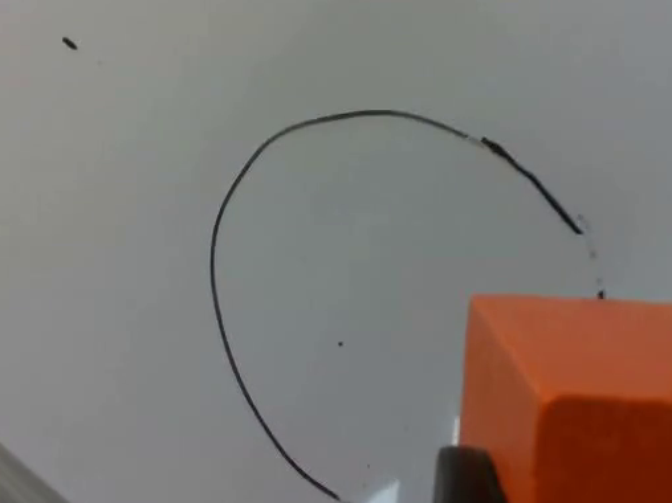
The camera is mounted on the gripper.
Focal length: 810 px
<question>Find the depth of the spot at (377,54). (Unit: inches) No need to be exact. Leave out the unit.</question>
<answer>11</answer>
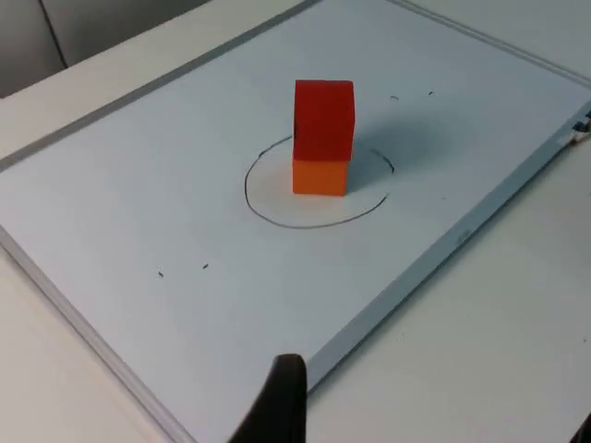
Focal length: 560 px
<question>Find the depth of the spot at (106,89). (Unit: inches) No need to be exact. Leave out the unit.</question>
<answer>26</answer>
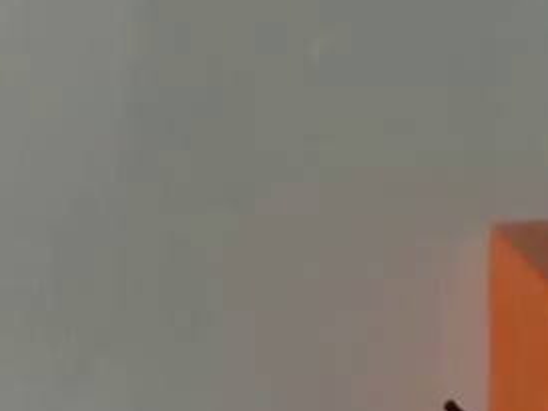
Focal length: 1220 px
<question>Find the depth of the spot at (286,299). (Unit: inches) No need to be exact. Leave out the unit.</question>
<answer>7</answer>
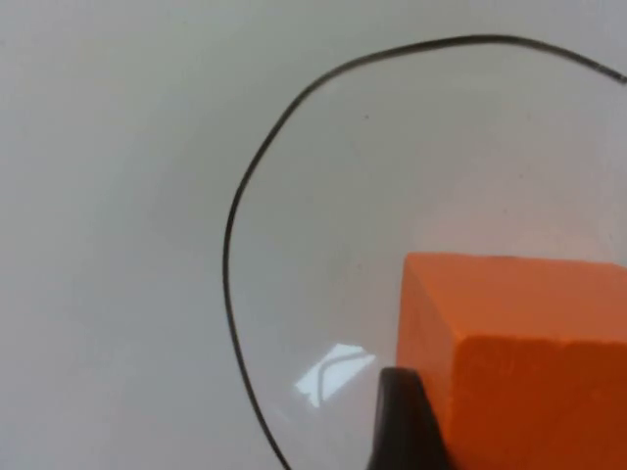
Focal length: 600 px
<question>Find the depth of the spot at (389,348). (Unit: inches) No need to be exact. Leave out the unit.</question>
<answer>6</answer>
